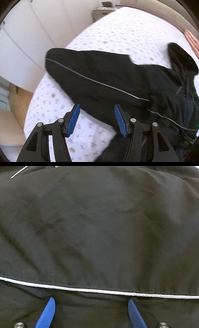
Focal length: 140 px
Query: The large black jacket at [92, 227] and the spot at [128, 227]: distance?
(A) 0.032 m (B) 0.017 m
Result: (A)
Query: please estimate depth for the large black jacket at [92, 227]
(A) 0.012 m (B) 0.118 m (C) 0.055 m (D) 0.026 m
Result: (B)
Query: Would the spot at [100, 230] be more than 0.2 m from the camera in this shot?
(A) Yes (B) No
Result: (B)
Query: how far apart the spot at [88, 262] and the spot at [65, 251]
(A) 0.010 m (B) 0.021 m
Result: (B)
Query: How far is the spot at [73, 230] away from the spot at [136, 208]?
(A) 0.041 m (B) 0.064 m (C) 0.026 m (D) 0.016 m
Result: (B)
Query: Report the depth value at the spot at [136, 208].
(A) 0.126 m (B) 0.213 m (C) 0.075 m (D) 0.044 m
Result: (A)
